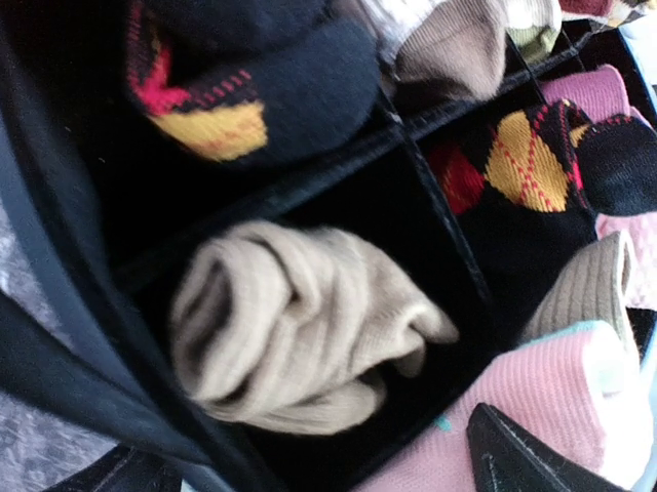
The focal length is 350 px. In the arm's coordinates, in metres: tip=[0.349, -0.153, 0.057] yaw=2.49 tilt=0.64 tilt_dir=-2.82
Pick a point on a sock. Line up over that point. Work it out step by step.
Sock: at (285, 105)
Where the gripper would land: (328, 434)
Error right in the picture ≈ -0.021 m
Error up in the picture ≈ 0.077 m
Picture right, in the arm's axes = (cos(yaw), sin(yaw)) = (cos(2.49), sin(2.49)) = (-0.795, 0.606)
Picture up, in the arm's axes = (-sin(yaw), cos(yaw)) = (-0.606, -0.795)
Move = error right × picture right + error up × picture up = -0.021 × (-0.795, 0.606) + 0.077 × (-0.606, -0.795) = (-0.030, -0.074) m
Target = tip + move = (0.349, -0.153) + (-0.030, -0.074) = (0.319, -0.227) m
Distance to move = √((-0.030)² + (-0.074)²) = 0.080 m
Lined up to begin with (within 0.02 m)? 0.080 ≥ 0.02, so no
